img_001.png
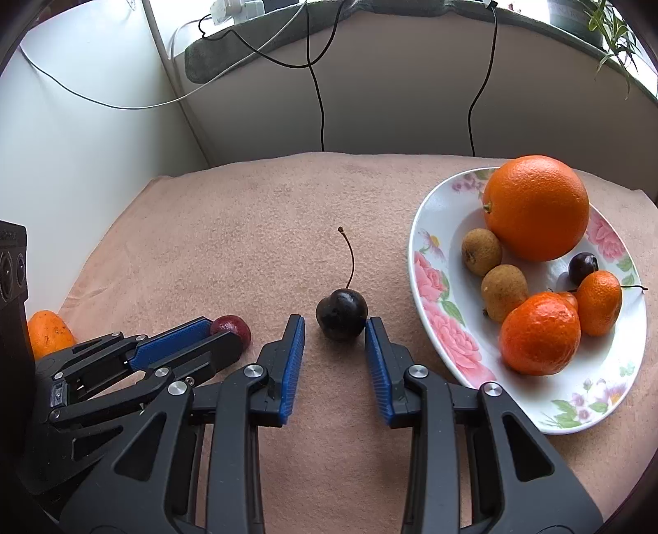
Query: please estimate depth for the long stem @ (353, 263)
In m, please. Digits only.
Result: 0.157
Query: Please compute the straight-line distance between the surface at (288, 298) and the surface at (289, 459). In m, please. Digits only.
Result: 0.095
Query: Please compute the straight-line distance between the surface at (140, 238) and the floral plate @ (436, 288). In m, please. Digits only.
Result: 0.303
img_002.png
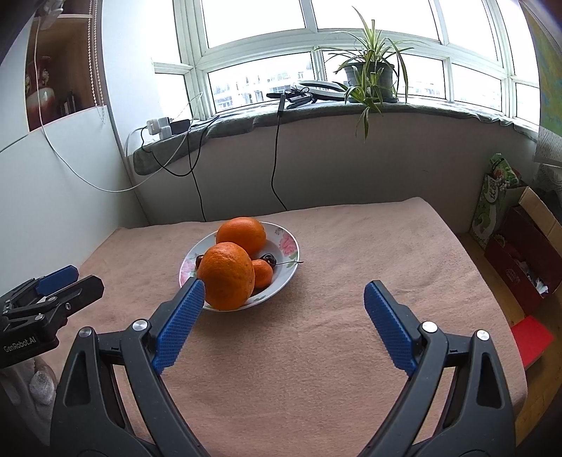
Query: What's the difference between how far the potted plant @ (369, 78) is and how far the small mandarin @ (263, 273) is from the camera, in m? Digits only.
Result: 0.097
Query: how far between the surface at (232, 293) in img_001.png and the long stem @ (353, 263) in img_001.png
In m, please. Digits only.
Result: 0.084
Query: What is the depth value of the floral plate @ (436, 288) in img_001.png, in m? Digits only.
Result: 0.113
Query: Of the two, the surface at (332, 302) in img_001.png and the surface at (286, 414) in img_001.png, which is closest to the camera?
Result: surface at (286, 414) in img_001.png
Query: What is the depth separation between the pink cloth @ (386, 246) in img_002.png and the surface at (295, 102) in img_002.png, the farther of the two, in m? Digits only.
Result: 0.210
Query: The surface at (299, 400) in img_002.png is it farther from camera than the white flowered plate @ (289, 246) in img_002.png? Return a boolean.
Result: False
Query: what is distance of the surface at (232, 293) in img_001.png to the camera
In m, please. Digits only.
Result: 0.163
